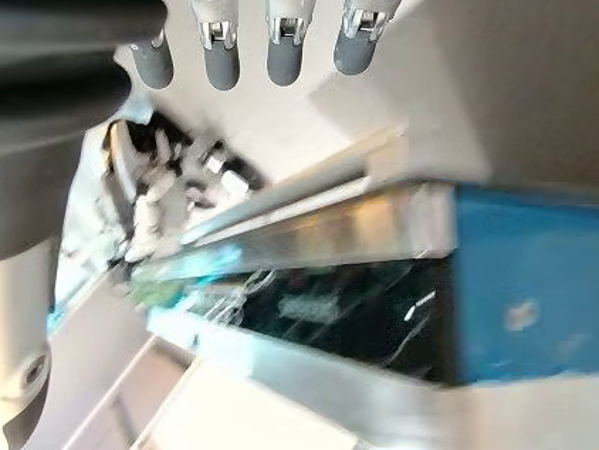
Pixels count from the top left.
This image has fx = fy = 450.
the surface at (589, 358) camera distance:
11.1 centimeters.
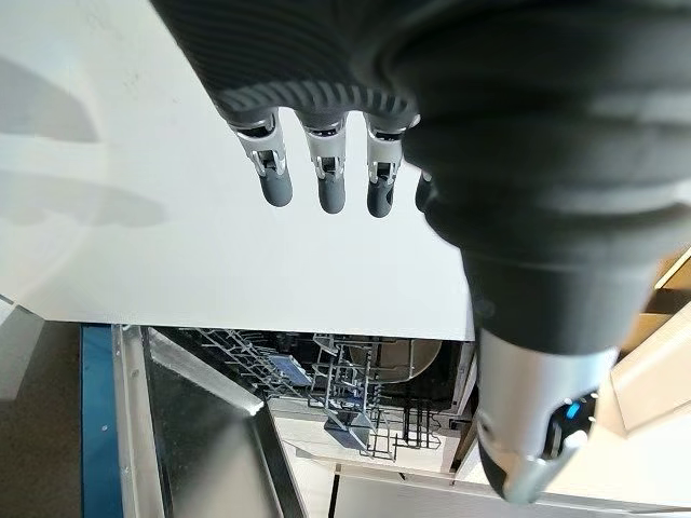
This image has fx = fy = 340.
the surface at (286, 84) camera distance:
7.6 centimeters.
